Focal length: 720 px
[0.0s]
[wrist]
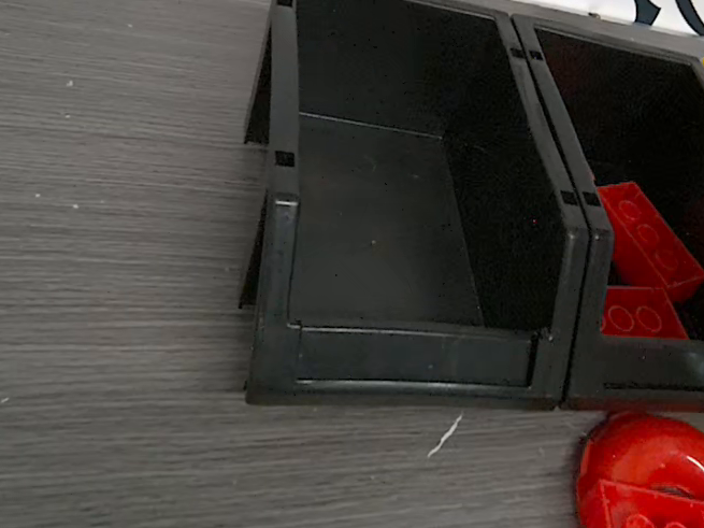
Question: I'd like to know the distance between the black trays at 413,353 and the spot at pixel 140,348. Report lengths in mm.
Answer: 103mm

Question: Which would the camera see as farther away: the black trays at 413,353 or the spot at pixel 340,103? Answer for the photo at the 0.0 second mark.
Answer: the spot at pixel 340,103

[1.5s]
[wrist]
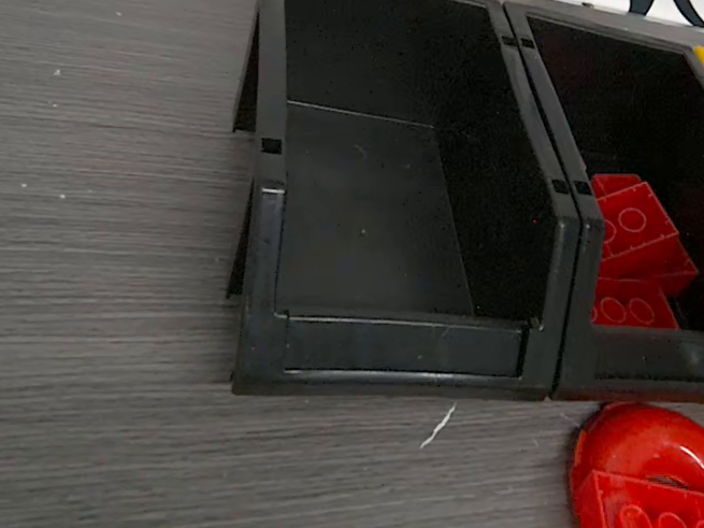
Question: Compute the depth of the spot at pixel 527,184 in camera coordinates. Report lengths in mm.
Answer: 287mm

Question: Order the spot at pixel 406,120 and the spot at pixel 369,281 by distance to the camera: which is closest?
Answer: the spot at pixel 369,281

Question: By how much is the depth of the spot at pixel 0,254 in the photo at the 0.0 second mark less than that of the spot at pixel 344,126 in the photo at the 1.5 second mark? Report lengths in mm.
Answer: 85mm

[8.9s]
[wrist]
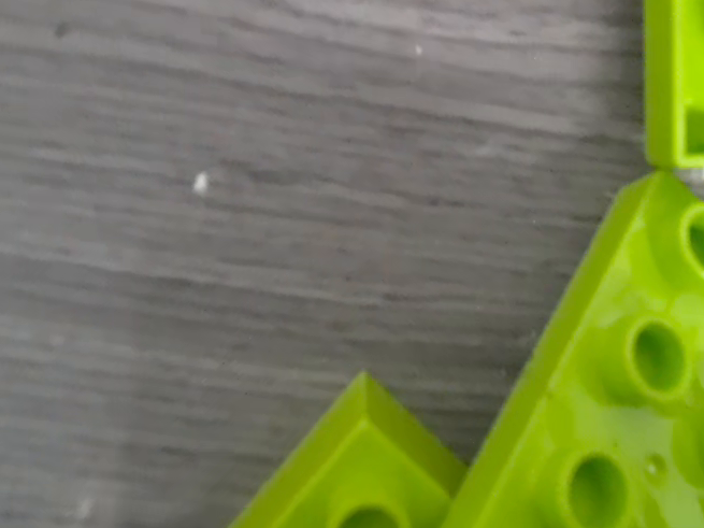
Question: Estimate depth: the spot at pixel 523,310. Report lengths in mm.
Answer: 101mm

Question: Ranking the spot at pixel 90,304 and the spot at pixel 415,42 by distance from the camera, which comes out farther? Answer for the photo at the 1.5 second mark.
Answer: the spot at pixel 415,42

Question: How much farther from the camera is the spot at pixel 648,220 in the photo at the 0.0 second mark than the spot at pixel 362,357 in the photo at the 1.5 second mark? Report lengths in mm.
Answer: 113mm

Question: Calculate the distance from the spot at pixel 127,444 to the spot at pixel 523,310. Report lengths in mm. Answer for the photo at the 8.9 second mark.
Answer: 57mm

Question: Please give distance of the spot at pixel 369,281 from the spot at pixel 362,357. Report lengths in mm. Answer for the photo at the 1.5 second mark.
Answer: 69mm

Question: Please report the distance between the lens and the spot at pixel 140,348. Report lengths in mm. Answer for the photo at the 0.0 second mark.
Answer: 285mm

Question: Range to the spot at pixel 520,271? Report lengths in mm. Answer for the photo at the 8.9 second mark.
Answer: 100mm

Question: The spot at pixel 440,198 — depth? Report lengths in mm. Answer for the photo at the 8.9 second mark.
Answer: 99mm

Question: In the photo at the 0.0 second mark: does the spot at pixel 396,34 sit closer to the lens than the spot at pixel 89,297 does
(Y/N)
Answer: N

